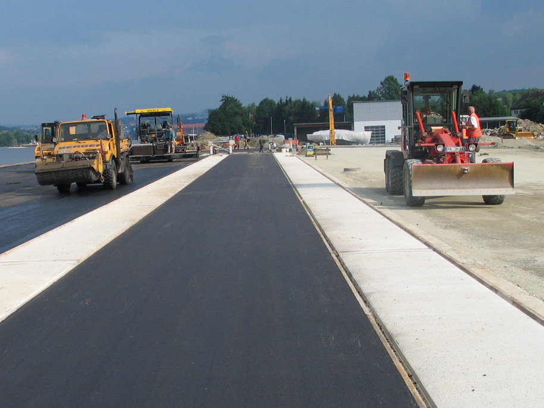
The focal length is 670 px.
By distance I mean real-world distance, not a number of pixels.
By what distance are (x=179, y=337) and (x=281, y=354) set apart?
0.97 meters

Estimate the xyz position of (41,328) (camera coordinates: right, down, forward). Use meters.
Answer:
(-2.14, 1.16, 6.03)

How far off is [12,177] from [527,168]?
23.4m

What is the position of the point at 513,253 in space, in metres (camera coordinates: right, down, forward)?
(3.31, 0.69, 9.62)

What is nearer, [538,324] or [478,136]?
[538,324]

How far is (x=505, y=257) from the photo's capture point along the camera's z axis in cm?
933

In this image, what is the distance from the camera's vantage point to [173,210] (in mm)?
14984

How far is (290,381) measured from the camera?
476cm

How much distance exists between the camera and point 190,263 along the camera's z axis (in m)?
8.90

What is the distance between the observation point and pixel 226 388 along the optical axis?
4.63m

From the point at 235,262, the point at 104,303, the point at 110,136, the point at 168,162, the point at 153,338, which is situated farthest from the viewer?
the point at 168,162

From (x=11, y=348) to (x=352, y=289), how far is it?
11.9ft

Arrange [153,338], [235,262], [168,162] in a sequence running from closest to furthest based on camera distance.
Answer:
[153,338] < [235,262] < [168,162]

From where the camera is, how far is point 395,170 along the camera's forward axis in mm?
17216

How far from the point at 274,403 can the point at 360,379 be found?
738 millimetres

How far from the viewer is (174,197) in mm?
18205

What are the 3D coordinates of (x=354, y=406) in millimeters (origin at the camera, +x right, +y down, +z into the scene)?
(523, 1301, 4346)

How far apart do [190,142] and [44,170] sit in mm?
29713

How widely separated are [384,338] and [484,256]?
4.23 meters

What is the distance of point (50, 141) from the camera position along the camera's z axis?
26533 millimetres

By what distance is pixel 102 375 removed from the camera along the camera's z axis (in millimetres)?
4857

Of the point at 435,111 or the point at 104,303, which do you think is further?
the point at 435,111

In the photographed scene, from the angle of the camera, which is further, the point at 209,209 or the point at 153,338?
the point at 209,209
